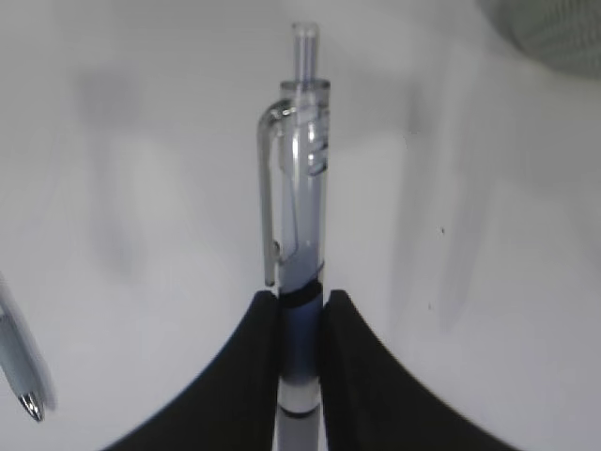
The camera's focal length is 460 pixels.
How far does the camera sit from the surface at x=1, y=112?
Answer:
Roughly 23.1 cm
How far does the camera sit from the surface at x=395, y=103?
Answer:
Roughly 21.5 cm
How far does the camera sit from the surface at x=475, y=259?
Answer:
Roughly 21.8 cm
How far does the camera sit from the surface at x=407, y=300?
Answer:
Roughly 22.3 cm
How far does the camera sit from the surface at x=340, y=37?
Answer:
Roughly 21.3 cm
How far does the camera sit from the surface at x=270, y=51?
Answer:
Roughly 21.7 cm
